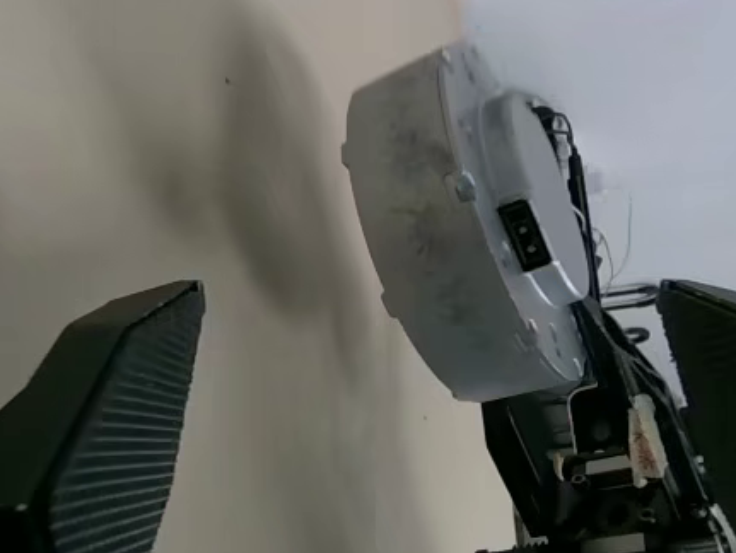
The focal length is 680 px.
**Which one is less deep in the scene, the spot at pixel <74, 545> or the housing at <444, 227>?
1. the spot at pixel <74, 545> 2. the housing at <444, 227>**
1

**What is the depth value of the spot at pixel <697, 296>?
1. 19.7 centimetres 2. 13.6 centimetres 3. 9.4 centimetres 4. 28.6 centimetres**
3

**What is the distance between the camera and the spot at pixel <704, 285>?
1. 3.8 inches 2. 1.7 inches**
1

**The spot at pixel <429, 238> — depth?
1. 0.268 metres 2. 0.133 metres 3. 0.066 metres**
2

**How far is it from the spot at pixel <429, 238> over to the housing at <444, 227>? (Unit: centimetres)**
0.4 centimetres.

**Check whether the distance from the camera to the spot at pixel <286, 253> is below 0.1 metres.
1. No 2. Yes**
1

